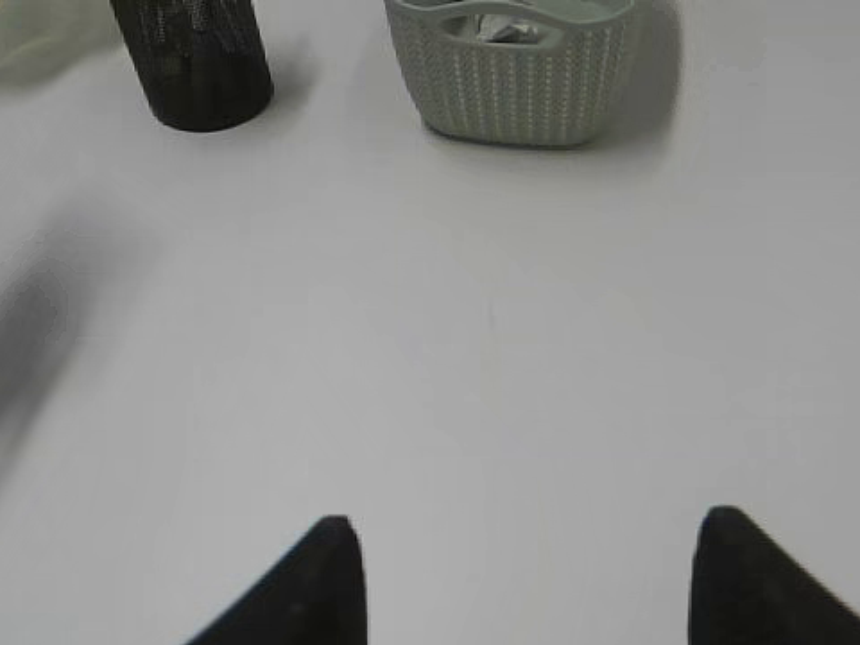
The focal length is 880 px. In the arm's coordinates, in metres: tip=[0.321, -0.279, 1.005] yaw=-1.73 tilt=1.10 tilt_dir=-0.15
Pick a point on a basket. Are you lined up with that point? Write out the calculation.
Basket: at (547, 94)
Spot straight below the gripper: below the image
Offset right in the image ≈ 0.013 m
Offset up in the image ≈ 0.386 m
Image right, in the arm's axes = (cos(yaw), sin(yaw)) = (cos(-1.73), sin(-1.73)) = (-0.159, -0.987)
Image up, in the arm's axes = (-sin(yaw), cos(yaw)) = (0.987, -0.159)
Move = offset right * image right + offset up * image up = 0.013 * (-0.159, -0.987) + 0.386 * (0.987, -0.159) = (0.379, -0.074) m
Target = tip + move = (0.321, -0.279) + (0.379, -0.074) = (0.700, -0.353) m
Length of the move = sqrt(0.379^2 + (-0.074)^2) = 0.386 m
Lined up (within 0.02 m)? 0.386 >= 0.02, so no
